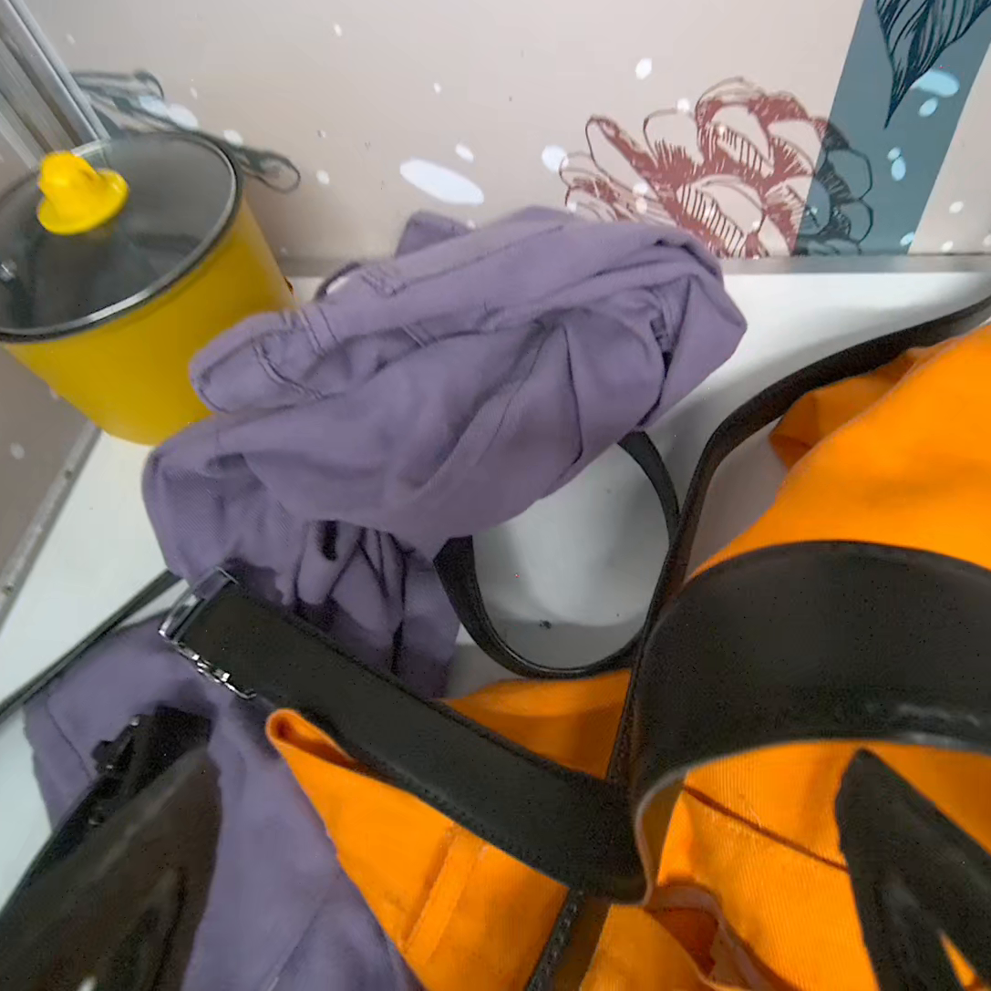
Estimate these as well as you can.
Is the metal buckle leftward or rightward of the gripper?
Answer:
Should be left.
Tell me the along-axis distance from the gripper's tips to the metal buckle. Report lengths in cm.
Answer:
Something like 17.5 cm.
